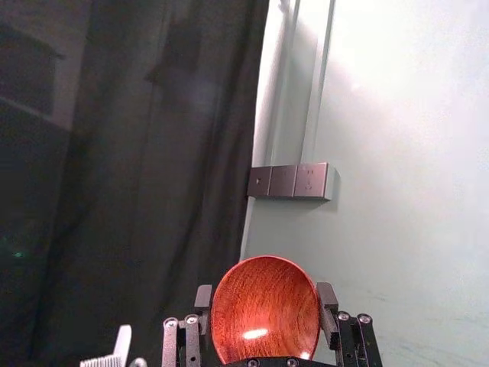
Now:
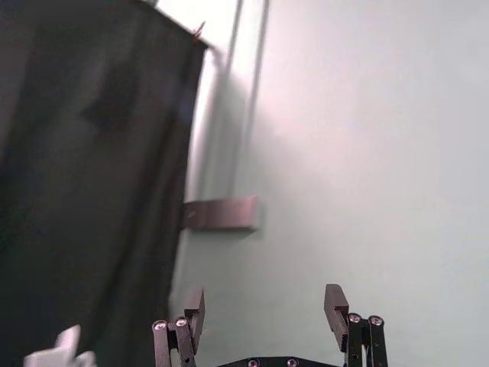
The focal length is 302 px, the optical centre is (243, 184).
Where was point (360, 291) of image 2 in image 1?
[458, 281]
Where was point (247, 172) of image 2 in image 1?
[319, 134]
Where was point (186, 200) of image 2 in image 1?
[253, 165]
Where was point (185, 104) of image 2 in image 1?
[249, 60]
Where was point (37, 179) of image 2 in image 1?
[108, 148]
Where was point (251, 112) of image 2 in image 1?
[325, 63]
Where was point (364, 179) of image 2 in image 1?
[473, 143]
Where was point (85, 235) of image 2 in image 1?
[155, 202]
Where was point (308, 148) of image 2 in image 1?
[395, 105]
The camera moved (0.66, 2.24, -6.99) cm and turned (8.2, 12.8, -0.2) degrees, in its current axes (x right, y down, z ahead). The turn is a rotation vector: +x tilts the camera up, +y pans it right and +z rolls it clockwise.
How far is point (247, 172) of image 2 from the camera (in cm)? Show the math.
Same point in image 1: (319, 134)
Lens distortion: small
Corrected for the turn = (319, 134) rotated by (-8.2, -12.8, 0.2) degrees = (249, 179)
Disparity in y = 179 − 172 = 7 px, too small to triangulate
Estimated depth ≈ 92.3 cm
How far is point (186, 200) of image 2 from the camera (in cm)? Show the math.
Same point in image 1: (253, 165)
Lens distortion: small
Corrected for the turn = (253, 165) rotated by (-8.2, -12.8, 0.2) degrees = (185, 208)
Disparity in y = 208 − 200 = 8 px, too small to triangulate
Estimated depth ≈ 98.0 cm
